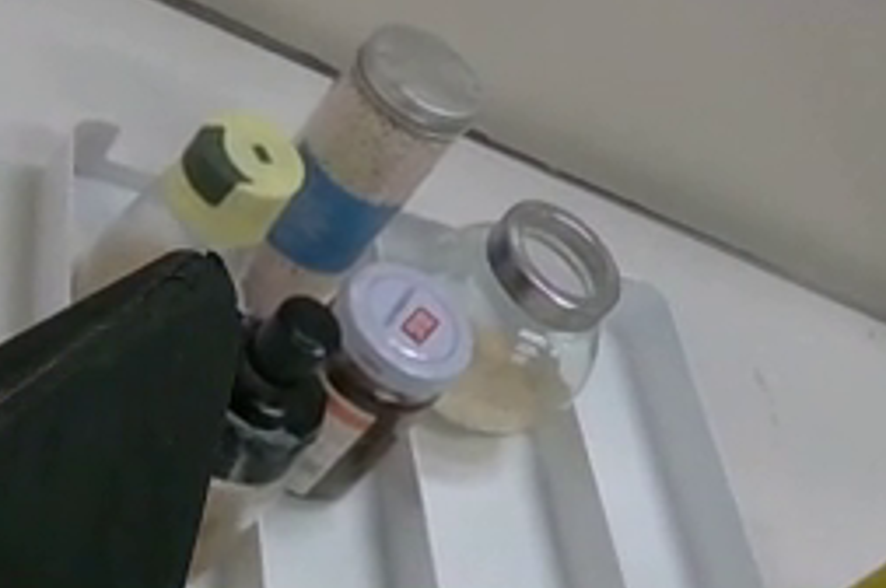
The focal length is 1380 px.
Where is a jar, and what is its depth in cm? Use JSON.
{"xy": [404, 337], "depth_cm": 55.9}
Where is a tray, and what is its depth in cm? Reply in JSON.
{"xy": [551, 582], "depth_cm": 65.5}
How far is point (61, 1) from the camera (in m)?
0.720
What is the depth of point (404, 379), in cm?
54.9
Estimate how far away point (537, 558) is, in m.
0.659
